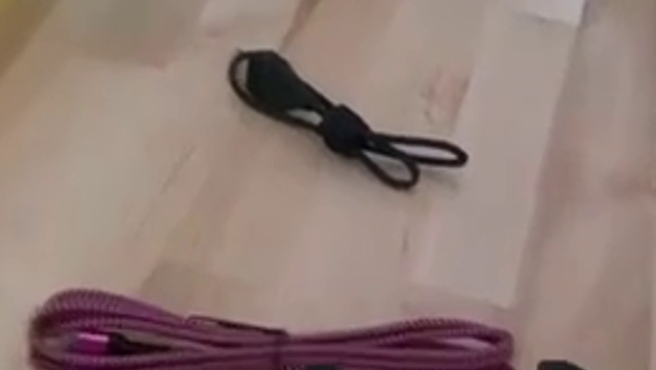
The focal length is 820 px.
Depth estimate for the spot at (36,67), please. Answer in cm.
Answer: roughly 39.2 cm
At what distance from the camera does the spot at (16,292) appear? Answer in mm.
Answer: roughly 303 mm
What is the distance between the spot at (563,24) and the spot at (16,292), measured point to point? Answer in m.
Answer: roughly 0.293 m
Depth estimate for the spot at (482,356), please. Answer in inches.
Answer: roughly 10.7 in
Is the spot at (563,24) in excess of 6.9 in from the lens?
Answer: yep
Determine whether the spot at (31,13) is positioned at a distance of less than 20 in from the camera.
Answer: yep
